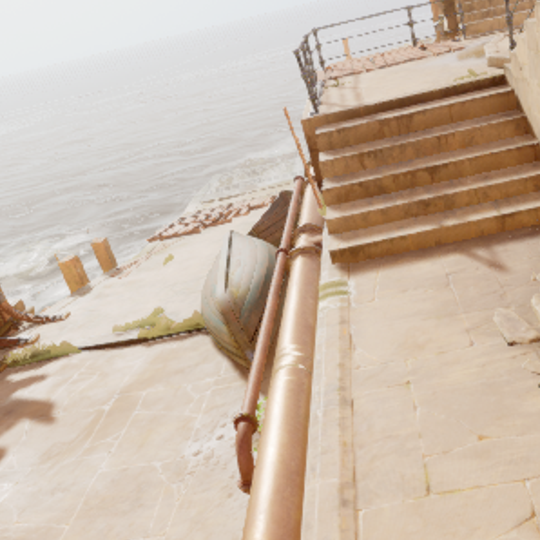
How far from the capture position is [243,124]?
165 ft

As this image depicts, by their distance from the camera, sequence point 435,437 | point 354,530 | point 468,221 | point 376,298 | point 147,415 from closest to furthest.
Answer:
point 354,530 < point 435,437 < point 376,298 < point 468,221 < point 147,415

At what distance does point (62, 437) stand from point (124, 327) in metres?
3.33

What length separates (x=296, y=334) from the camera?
7245 millimetres

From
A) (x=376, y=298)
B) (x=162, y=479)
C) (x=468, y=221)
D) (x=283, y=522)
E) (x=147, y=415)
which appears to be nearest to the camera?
(x=283, y=522)

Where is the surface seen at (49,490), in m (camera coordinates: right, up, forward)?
(-2.54, -2.55, 7.70)

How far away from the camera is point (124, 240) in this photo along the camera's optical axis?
29207 mm

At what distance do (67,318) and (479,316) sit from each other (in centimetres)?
1095

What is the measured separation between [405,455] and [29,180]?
5253 centimetres

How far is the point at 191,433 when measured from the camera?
26.3ft

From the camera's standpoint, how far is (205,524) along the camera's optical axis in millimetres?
6494

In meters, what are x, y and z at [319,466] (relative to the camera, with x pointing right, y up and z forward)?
(0.38, -1.34, 4.21)

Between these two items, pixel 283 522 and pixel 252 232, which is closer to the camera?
pixel 283 522

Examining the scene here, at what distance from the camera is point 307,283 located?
331 inches

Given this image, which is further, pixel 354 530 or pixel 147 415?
pixel 147 415

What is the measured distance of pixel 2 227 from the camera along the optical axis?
126ft

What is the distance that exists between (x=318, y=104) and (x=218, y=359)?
4383mm

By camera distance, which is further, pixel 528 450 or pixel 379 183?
pixel 379 183

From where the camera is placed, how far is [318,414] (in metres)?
4.71

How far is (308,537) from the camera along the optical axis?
12.3 ft

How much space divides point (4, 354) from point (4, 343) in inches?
14.4

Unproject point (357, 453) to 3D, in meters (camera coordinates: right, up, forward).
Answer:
(0.66, -1.28, 4.25)

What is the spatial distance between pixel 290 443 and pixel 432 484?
203 cm
